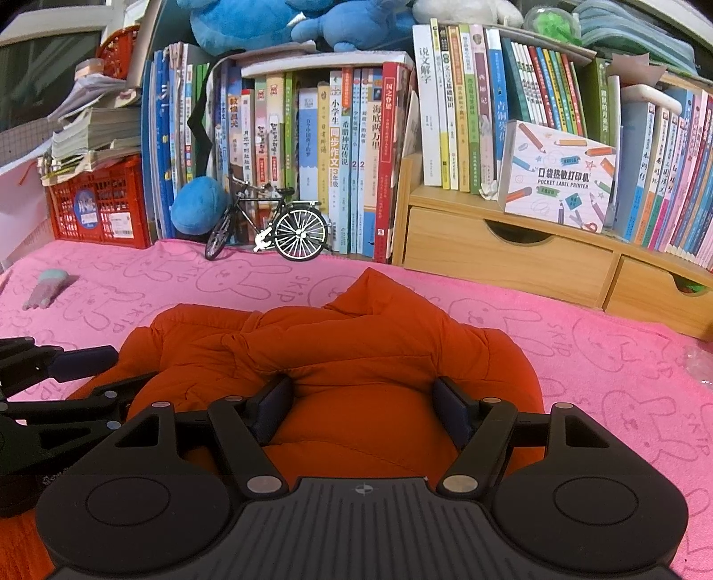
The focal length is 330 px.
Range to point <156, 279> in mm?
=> About 332 millimeters
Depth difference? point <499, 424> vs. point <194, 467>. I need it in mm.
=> About 22 millimeters
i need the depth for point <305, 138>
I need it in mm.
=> About 363 millimeters
